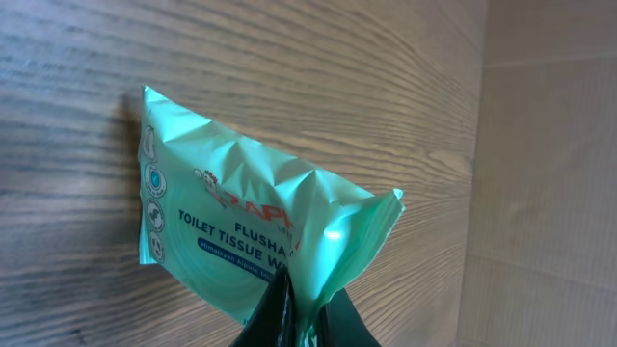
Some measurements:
How far off is the tissue pack @ x=250, y=231 from whoever took this picture? A rough figure will do.
0.10 metres
How far off is the spot at x=370, y=66 from whoever took this picture? A rough figure will do.
0.31 metres
How far off is the spot at x=212, y=270 from whoever took this picture? A rough figure will do.
0.11 metres
How far off is the spot at x=217, y=66 from whoever took this picture? A rough figure will do.
0.18 metres
How far off is the spot at x=182, y=71 from whoever took this picture? A rough figure will do.
0.17 metres
